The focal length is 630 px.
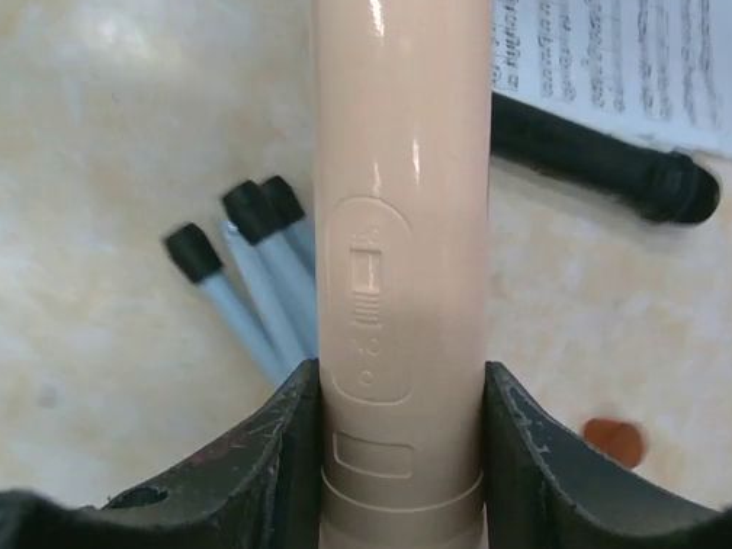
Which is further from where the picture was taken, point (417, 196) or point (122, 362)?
point (122, 362)

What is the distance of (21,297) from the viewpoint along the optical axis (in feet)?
0.98

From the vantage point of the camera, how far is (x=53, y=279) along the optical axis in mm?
304

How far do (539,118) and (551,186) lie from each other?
57mm

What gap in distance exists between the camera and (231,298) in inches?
11.54

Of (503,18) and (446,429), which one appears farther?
(503,18)

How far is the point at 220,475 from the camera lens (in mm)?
86

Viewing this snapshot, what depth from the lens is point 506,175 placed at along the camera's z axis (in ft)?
1.29

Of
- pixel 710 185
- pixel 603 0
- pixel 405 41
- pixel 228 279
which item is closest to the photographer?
pixel 405 41

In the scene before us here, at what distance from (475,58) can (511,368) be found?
296mm

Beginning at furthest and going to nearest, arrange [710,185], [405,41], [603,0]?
[603,0], [710,185], [405,41]

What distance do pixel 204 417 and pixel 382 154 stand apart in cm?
24.5

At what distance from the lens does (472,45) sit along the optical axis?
10.8cm

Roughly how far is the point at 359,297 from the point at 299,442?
27mm

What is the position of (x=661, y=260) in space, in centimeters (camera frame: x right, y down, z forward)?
(21.1, -1.0, 43.0)

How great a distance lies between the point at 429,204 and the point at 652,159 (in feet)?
1.09

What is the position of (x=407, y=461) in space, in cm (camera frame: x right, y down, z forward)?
(0.8, 3.4, 11.3)

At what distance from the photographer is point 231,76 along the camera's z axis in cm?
34.3

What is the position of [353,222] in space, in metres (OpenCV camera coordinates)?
(-0.002, -0.009, 0.109)

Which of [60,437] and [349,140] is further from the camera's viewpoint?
[60,437]

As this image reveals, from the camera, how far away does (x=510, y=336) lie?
38.2cm

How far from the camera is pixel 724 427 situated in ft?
1.43

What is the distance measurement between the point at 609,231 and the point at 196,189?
267 mm
